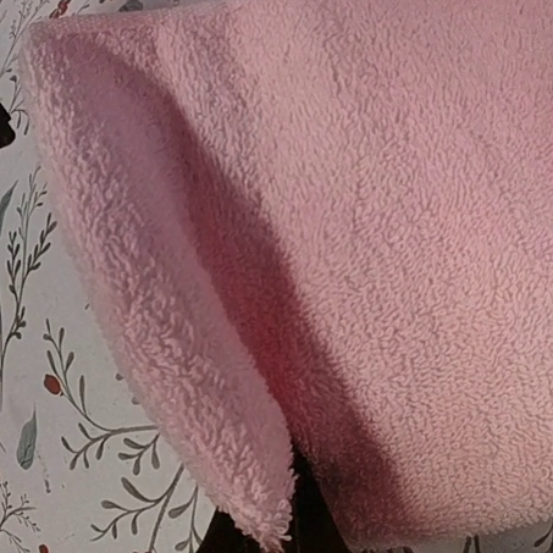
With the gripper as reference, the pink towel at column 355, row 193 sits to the right.
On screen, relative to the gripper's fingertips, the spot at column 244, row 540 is lower.
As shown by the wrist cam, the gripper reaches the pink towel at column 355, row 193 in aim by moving up.
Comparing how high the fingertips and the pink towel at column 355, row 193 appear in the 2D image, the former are lower.
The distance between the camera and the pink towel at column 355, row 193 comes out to 9.2 cm.
